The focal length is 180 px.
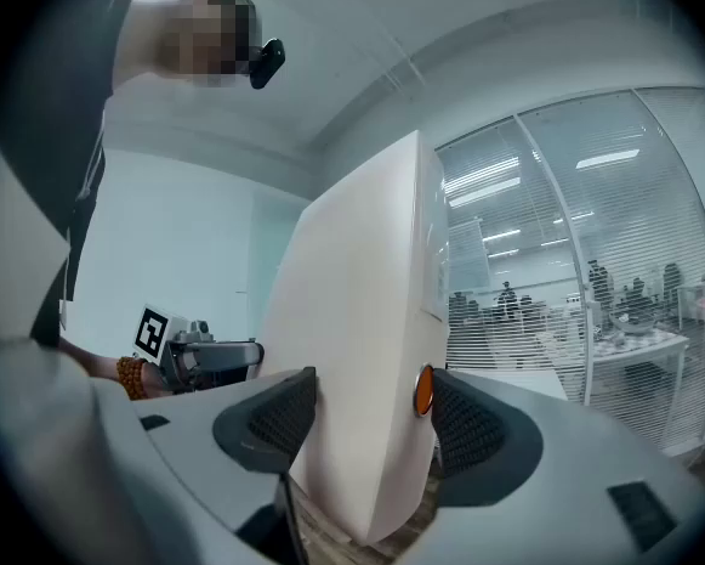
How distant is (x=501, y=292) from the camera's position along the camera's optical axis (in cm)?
88.3

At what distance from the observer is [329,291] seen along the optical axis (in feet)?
0.399

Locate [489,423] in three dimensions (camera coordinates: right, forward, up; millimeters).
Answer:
(44, 42, -48)

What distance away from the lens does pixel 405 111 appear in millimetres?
1352

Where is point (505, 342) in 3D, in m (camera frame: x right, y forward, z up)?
(0.882, 0.833, -0.354)

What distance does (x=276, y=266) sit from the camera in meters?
1.693

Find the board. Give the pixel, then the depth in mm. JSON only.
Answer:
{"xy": [368, 333], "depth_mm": 94}

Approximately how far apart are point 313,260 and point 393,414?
0.389 feet

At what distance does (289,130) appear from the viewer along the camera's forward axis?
187.8 centimetres

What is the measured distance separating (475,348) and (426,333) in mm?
1185

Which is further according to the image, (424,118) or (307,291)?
(424,118)

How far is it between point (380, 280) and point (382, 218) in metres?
0.043

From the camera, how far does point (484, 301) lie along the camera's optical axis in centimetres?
95.4

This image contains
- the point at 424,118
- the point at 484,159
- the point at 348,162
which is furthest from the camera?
the point at 348,162

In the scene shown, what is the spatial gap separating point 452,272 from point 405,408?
4.037ft

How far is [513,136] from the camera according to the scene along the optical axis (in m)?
0.742

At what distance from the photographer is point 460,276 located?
1.073 m

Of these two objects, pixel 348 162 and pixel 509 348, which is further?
pixel 348 162
